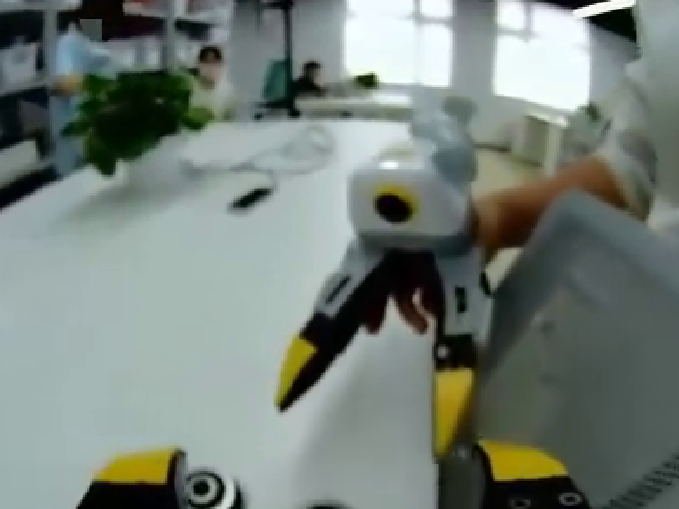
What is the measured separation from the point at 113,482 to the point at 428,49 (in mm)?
5285

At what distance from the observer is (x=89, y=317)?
35.8cm

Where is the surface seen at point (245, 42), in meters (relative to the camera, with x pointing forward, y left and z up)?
(4.444, 1.263, 2.978)

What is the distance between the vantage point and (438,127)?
8.55 inches

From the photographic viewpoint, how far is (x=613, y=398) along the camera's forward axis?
0.501ft

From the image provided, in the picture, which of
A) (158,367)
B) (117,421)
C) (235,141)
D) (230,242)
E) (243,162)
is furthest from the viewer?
(235,141)

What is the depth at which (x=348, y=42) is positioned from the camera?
14.785 feet

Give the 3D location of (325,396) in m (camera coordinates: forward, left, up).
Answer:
(0.282, 0.011, -0.114)

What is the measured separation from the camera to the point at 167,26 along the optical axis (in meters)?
2.760

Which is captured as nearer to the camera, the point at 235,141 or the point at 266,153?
the point at 266,153

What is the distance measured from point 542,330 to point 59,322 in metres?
0.496

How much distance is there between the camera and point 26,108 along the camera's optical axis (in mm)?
1907

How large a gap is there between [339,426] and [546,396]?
0.497 feet

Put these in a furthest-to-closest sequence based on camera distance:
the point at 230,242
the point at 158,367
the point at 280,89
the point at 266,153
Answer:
the point at 280,89
the point at 266,153
the point at 230,242
the point at 158,367

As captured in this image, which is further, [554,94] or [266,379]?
[554,94]

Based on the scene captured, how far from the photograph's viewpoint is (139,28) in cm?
268.2

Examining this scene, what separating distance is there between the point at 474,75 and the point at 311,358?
16.984ft

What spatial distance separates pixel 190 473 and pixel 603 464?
24.4 centimetres

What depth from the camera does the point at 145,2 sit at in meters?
2.717

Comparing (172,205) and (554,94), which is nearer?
(172,205)

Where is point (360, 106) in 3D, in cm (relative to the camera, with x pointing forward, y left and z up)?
(320.1, -19.8, 135.3)

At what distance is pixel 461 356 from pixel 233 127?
1.709 meters

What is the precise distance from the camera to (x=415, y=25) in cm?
424.6
